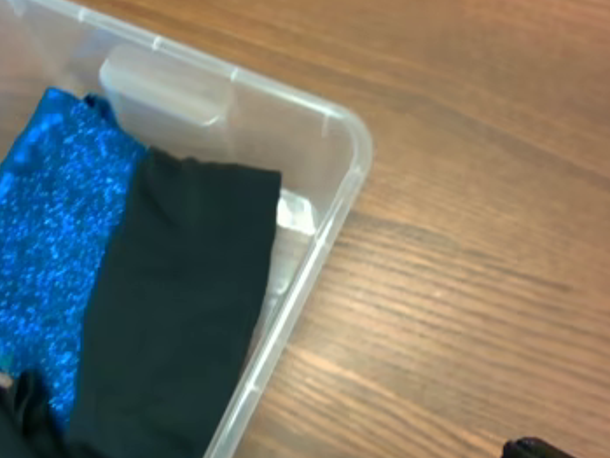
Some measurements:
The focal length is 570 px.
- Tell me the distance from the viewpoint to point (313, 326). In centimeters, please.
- 41.9 cm
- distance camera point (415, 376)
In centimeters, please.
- 41.2 cm
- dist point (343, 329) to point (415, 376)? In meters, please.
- 0.060 m
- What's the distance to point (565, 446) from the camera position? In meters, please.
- 0.404 m
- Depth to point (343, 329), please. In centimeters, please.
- 41.9 cm
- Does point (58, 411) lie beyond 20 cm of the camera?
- yes
